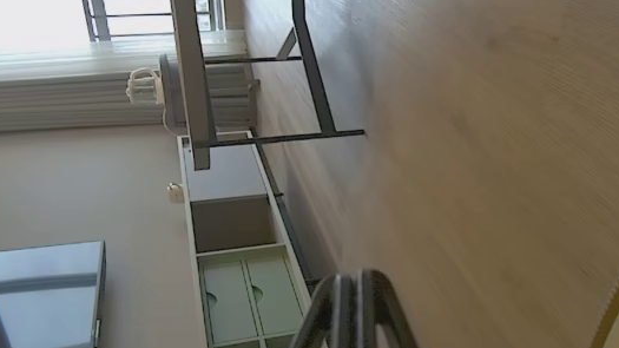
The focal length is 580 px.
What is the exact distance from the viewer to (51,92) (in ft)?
12.312

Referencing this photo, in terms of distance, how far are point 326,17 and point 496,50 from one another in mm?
1128

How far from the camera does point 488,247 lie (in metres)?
0.987

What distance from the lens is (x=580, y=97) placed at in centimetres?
71.8

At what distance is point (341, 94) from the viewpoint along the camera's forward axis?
1882 mm

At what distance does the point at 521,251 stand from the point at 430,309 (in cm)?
43.5

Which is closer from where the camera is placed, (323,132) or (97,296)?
(323,132)

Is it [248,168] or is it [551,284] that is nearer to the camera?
[551,284]

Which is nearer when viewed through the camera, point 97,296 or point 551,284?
point 551,284

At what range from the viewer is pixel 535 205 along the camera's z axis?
2.741 ft

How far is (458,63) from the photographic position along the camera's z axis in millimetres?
1056

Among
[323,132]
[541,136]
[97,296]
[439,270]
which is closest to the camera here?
[541,136]

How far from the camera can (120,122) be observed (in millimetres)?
3913

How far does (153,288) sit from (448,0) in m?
1.892

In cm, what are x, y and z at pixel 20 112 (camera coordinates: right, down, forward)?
(-180.6, -38.1, 377.5)

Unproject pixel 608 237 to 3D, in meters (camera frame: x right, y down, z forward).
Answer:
(0.364, 0.078, 0.686)

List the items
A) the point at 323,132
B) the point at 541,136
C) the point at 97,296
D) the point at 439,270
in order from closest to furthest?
1. the point at 541,136
2. the point at 439,270
3. the point at 323,132
4. the point at 97,296

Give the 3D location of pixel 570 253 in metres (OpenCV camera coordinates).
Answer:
(0.353, 0.107, 0.767)

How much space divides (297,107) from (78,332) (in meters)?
1.229

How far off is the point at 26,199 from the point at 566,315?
9.748 feet

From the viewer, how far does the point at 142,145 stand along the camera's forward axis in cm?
369.0

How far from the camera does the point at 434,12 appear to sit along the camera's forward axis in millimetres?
1135

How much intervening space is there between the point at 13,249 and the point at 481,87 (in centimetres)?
246.8
